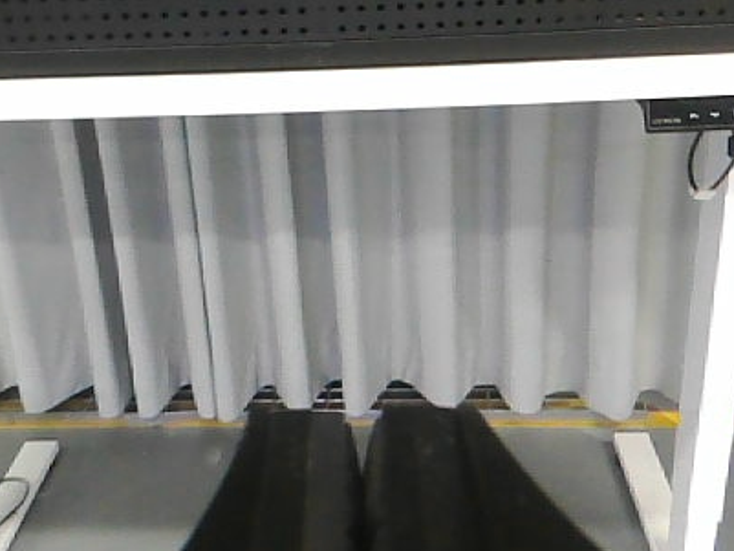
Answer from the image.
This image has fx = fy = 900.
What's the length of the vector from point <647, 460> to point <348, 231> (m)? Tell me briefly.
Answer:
From point <647, 460> to point <348, 231> it is 0.7 meters.
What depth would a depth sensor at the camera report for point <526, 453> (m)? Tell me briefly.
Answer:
Point <526, 453> lies at roughly 1.6 meters from the camera.
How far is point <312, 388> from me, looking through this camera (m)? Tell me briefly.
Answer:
The distance from the camera to point <312, 388> is 1.7 meters.
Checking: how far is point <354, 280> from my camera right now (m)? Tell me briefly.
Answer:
From the lens, point <354, 280> is about 1.6 meters away.
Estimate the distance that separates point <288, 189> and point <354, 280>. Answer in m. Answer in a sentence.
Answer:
Taking depth into account, point <288, 189> and point <354, 280> are 0.2 meters apart.
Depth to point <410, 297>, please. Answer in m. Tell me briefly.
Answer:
The depth at point <410, 297> is 1.7 meters.
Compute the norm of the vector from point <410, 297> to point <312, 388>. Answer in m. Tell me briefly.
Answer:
The distance separating point <410, 297> and point <312, 388> is roughly 0.3 meters.
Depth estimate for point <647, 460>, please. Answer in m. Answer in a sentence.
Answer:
From where the picture was taken, point <647, 460> is about 1.6 meters away.
